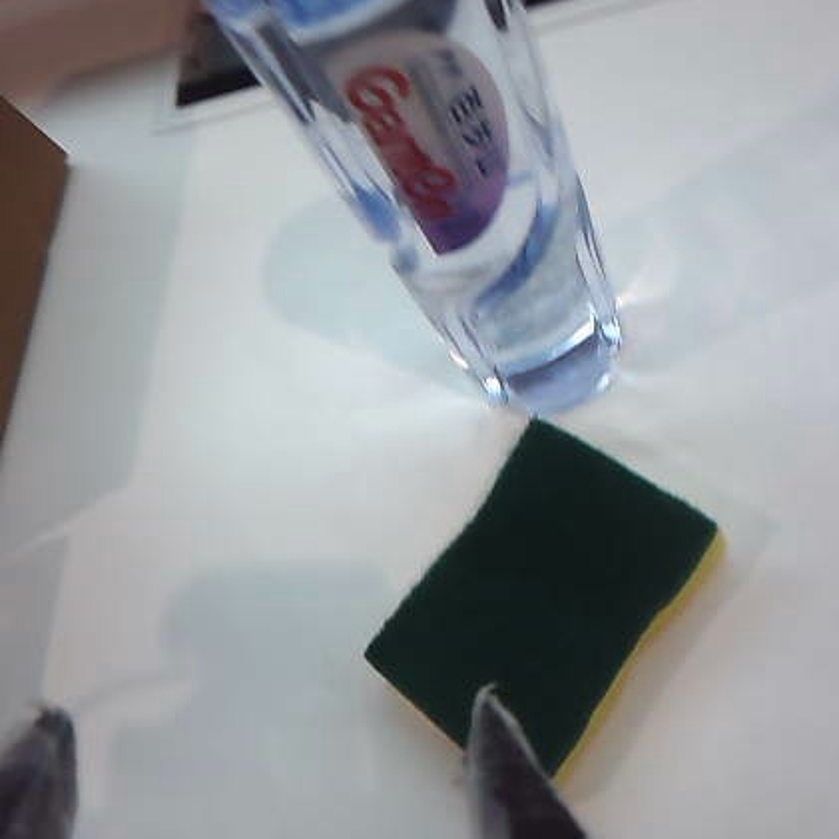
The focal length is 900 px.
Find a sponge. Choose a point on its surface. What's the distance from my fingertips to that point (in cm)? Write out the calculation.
Where the fingertips would meet: at (277, 710), depth ~ 9.6 cm
Sponge: at (578, 555), depth ~ 29.0 cm
Ahead = object depth - fingertip depth = 29.0 - 9.6 = 19.4 cm
Right of the fingertips ~ 7.8 cm
Down from the fingertips ~ 2.6 cm
Distance = sqrt(ahead**2 + right**2 + down**2) = sqrt(19.4**2 + 7.8**2 + 2.6**2) = 21.1 cm
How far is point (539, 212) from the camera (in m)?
0.240
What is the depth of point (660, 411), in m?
0.326
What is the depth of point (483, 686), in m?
0.284
